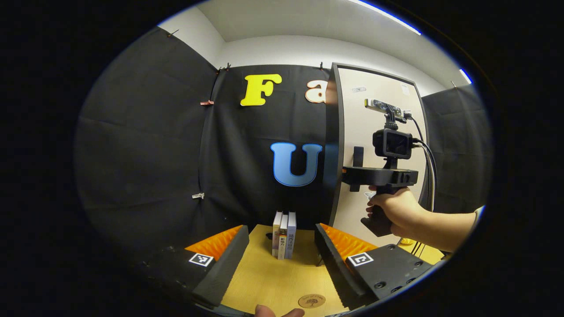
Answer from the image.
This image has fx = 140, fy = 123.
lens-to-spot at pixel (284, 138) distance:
88.5 centimetres
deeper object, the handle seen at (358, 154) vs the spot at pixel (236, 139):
the spot at pixel (236, 139)
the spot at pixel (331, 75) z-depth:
45.3 centimetres
